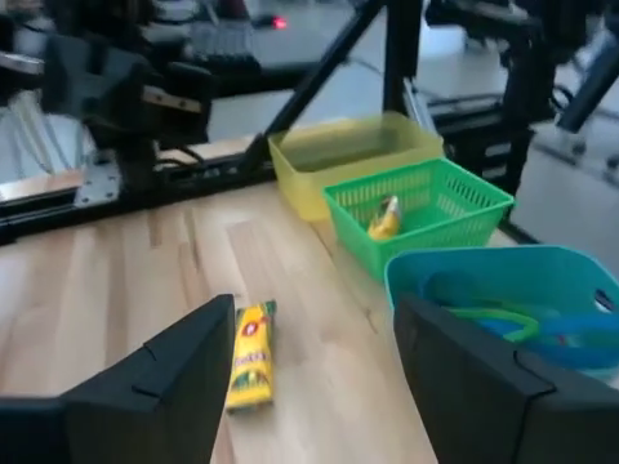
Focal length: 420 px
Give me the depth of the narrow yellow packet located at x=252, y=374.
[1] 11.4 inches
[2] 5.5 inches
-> [1]
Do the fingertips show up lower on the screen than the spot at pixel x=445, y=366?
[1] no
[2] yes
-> [1]
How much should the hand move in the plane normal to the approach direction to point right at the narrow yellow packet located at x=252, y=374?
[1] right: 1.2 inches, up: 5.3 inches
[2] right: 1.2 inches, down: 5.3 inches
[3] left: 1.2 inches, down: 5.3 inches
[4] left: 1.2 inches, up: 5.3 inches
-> [3]
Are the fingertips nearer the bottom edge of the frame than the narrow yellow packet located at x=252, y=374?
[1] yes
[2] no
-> [2]
